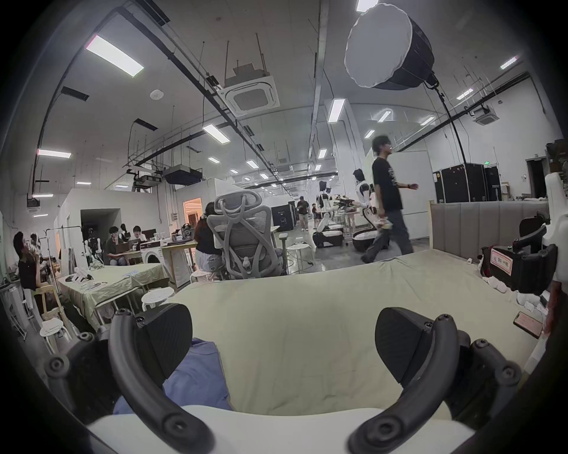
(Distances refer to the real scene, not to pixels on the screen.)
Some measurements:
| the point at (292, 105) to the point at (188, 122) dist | 12 ft |
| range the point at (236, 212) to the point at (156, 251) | 6 ft |
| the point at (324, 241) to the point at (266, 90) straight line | 11 ft |
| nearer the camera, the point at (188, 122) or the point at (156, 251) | The point at (156, 251) |
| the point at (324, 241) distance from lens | 12 ft |
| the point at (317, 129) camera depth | 20 ft |
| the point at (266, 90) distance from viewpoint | 8 ft |
